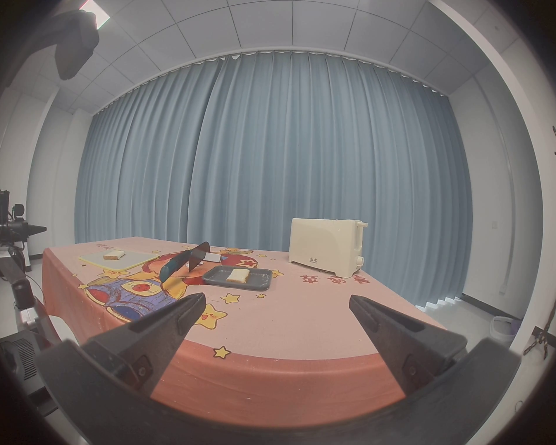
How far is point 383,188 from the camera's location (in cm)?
113.3

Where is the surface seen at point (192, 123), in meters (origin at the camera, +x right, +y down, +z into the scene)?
(-0.833, -0.973, 1.203)

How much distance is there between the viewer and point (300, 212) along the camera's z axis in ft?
3.892

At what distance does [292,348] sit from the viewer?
0.494 feet

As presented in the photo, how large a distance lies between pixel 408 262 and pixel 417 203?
21.96 inches

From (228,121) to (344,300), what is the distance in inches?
60.61

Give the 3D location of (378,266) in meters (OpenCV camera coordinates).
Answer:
(0.876, 0.386, 1.148)

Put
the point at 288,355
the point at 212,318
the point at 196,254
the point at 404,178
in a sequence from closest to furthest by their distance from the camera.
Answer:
the point at 288,355 → the point at 212,318 → the point at 196,254 → the point at 404,178

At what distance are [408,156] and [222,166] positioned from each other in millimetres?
1737

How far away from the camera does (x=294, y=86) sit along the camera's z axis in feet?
3.783

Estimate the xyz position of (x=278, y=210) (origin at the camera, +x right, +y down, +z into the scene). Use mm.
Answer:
(0, -93, 1183)

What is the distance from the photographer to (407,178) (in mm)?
1110

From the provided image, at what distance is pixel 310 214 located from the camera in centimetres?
116.6

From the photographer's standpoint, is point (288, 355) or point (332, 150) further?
point (332, 150)

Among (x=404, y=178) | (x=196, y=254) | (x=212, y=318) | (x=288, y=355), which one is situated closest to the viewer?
(x=288, y=355)

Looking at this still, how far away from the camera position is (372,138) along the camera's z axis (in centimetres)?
113.1

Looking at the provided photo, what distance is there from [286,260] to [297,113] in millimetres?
1268

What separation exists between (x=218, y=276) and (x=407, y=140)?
6.103 ft

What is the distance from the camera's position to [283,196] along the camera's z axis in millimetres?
1171

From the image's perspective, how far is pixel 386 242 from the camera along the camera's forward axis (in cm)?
113.8

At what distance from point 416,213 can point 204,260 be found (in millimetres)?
1684

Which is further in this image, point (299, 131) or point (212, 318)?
point (299, 131)

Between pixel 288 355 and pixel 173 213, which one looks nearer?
pixel 288 355
